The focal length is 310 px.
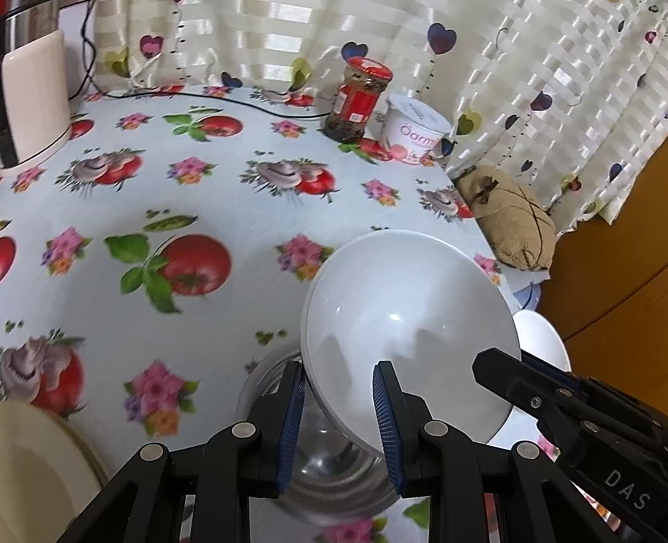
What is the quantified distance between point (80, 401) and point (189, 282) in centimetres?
13.6

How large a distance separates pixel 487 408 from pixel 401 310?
72 mm

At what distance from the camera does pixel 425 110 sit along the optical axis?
1.510 ft

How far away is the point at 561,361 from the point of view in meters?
0.256

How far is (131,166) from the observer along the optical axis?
0.294m

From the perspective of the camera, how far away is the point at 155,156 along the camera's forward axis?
31.4 cm

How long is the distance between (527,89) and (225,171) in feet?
1.959

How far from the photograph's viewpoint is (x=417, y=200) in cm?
42.1

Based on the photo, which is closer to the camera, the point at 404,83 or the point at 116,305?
the point at 116,305

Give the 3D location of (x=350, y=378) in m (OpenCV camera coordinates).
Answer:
(0.008, 0.052, 0.144)

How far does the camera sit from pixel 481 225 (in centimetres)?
62.5

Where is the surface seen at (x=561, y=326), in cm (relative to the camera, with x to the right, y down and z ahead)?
(76.1, 17.0, 81.7)

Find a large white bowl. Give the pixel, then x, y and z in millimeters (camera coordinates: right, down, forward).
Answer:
(408, 327), at (42, 31, 168)

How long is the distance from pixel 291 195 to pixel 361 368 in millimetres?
241

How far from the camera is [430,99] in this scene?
1.688 feet

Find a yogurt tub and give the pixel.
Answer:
(416, 131)

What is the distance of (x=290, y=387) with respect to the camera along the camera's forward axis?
0.097m

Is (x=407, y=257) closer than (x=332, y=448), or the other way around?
(x=407, y=257)

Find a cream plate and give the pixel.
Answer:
[21, 483]

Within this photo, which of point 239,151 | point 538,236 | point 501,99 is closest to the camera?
point 239,151

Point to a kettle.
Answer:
(31, 95)

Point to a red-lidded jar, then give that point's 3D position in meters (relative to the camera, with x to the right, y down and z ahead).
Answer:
[358, 101], at (0.034, -0.243, 0.392)

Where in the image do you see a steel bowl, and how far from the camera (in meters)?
[322, 463], 0.177 meters
